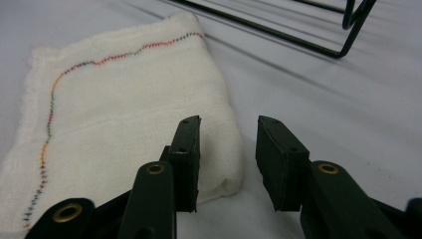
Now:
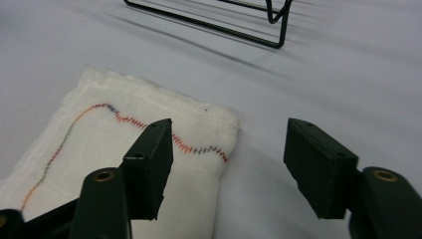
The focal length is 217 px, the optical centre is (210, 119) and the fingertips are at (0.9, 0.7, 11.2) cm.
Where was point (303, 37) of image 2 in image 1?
[370, 44]
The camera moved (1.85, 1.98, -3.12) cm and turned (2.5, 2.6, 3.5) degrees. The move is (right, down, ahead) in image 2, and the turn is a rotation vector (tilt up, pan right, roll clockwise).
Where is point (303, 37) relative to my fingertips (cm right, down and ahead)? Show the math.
Same point in image 1: (370, 44)
Lens distortion: small
Corrected for the turn = (370, 44) rotated by (-2.5, -2.6, -3.5) degrees = (349, 48)
Disparity in x = 349 − 303 = 46 px
Pixels from centre = 349 − 210 = 139 px
Depth = (focal length × move right − pixels from centre × move ahead) ÷ disparity = (217 × 1.85 − 139 × (-3.12)) ÷ 46 = (401.45 − (-433.68)) ÷ 46 = 835.13 ÷ 46 = 18.2 cm
Right of the camera = (x − centre x) × depth ÷ focal length = (303 − 210) × 18.2 ÷ 217 = 7.8 cm
Down from the camera = (y − centre y) × depth ÷ focal length = (37 − 119) × 18.2 ÷ 217 = -6.9 cm
From the fingertips = (right, down, depth) − fingertips = (7.8, -6.9, 18.2) − (0.9, 0.7, 11.2) = (6.9, -7.6, 7.0) cm
Between the fingers? no
